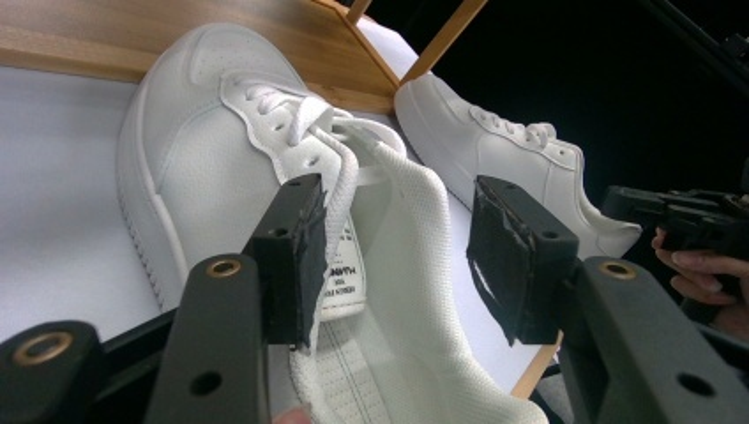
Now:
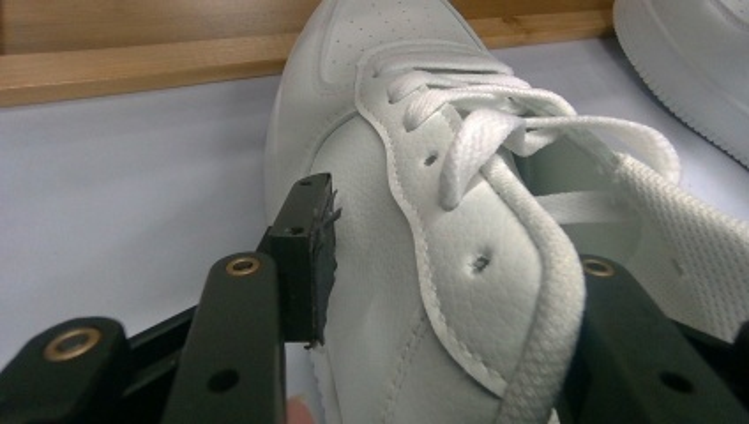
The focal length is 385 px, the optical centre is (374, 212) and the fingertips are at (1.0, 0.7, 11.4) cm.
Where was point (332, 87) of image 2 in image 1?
[200, 87]
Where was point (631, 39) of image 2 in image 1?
[404, 119]
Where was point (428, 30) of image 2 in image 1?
[271, 69]
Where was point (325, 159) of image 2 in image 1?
[193, 134]
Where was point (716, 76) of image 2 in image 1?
[449, 149]
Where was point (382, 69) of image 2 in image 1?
[240, 81]
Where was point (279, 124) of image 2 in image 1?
[147, 110]
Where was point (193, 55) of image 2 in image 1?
[44, 44]
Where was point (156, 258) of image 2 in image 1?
out of view
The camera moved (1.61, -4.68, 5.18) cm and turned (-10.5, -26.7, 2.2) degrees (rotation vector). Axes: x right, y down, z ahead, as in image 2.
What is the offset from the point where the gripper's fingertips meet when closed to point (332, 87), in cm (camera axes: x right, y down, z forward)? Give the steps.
Same point in image 1: (200, 87)
Lens distortion: small
Without the rotation = (200, 87) rotated by (10.5, 26.7, -2.2) degrees = (379, 22)
Parallax in y = 22 - 87 = -65 px
Pixels from centre = 22 - 212 = -190 px
Depth = (focal length × move down - pixels from centre × move ahead) / parallax = (385 × (-4.68) - (-190) × 5.18) / (-65) = (-1801.8 - (-984.2)) / (-65) = -817.6 / (-65) = 12.6 cm
Right of the camera = (x - centre x) × depth / focal length = (332 - 374) × 12.6 / 385 = -1.4 cm
Down from the camera = (y - centre y) × depth / focal length = (87 - 212) × 12.6 / 385 = -4.1 cm
From the fingertips = (right, down, depth) - fingertips = (-1.4, -4.1, 12.6) - (1.0, 0.7, 11.4) = (-2.4, -4.8, 1.2) cm
Between the fingers? no
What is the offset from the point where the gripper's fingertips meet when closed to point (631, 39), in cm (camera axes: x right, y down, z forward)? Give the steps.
Same point in image 1: (404, 119)
Lens distortion: small, but the point shifts too little to triangulate reliably
Depth by eye ≈ 27.2 cm
Right of the camera ≈ 18.4 cm
Down from the camera ≈ -12.4 cm
From the fingertips = (right, down, depth) - fingertips = (18.4, -12.4, 27.2) - (1.0, 0.7, 11.4) = (17.4, -13.1, 15.8) cm
Between the fingers? no
